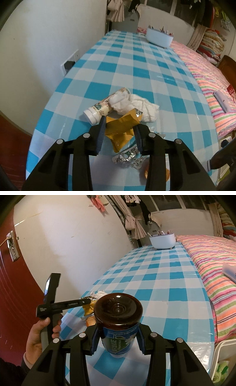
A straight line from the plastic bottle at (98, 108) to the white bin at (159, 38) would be 62.9 centimetres long.
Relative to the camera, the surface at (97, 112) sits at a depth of 15.0 centimetres.
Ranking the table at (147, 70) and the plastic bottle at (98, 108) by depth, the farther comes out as the table.
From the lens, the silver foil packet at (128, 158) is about 12.3 centimetres away.
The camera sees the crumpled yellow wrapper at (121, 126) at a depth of 11.0 centimetres.
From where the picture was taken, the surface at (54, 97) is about 18.9 centimetres away.
